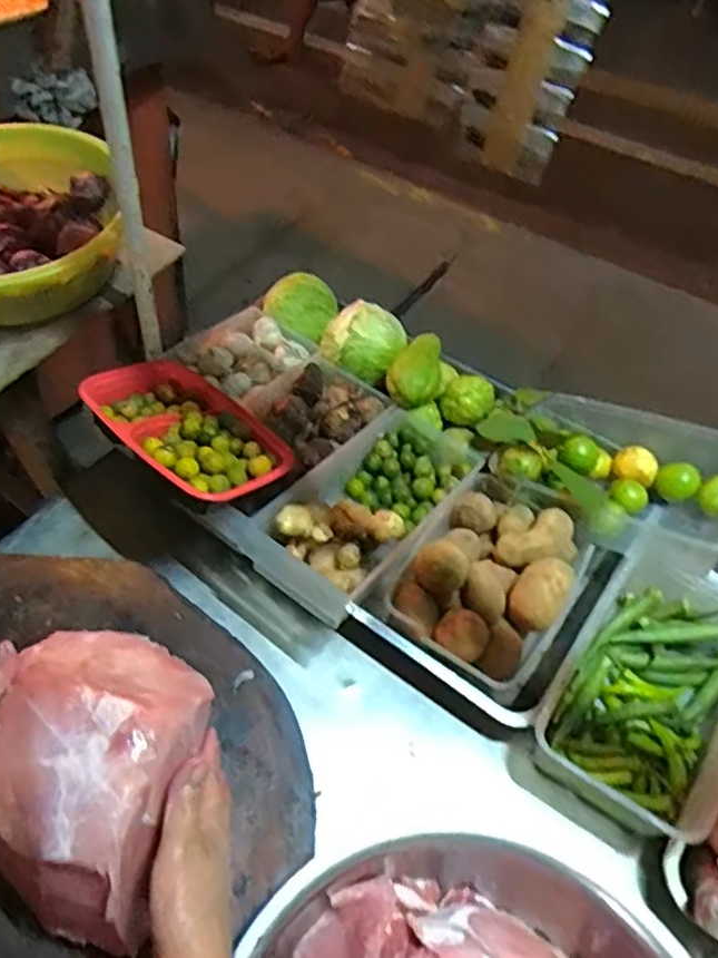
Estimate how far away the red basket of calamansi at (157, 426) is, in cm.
75.3
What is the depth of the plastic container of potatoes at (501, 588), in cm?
76.2
